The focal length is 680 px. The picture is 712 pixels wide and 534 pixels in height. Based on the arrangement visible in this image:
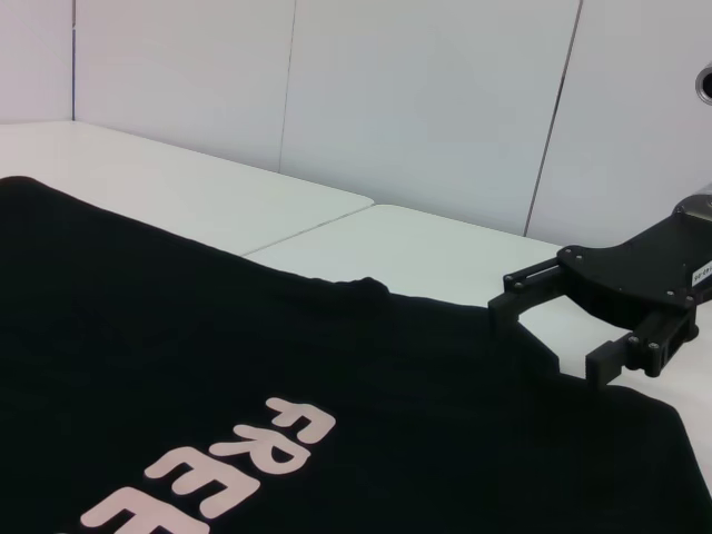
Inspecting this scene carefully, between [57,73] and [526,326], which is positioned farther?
[57,73]

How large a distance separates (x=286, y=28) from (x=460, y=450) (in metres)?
0.684

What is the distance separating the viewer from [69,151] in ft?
2.921

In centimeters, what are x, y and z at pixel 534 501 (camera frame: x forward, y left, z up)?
(34.6, -9.4, -11.7)

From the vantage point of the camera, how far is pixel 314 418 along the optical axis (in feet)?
1.270

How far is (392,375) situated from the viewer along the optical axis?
1.457 feet

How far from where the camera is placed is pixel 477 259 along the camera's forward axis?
72.0 centimetres

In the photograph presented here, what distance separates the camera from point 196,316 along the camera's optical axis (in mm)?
493

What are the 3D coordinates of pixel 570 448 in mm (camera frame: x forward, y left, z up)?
(394, -128, -103)

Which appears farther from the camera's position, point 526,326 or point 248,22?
point 248,22

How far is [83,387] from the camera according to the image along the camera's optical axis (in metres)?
0.390

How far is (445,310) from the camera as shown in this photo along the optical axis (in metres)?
0.552

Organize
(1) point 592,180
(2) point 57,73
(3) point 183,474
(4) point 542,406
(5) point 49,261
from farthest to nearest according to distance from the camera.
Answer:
1. (2) point 57,73
2. (1) point 592,180
3. (5) point 49,261
4. (4) point 542,406
5. (3) point 183,474

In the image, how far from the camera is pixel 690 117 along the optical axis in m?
0.738

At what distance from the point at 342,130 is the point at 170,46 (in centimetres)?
28.5

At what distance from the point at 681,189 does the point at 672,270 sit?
42.0cm

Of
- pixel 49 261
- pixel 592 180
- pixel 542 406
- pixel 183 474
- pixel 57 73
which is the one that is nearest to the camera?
pixel 183 474

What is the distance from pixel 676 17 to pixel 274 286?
517mm

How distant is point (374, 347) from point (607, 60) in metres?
0.479

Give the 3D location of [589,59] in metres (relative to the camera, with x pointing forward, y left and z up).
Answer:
(0.762, -0.268, 0.235)

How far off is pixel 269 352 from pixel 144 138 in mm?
674

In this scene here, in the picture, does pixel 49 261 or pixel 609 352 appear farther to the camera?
pixel 49 261

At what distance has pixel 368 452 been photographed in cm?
36.4
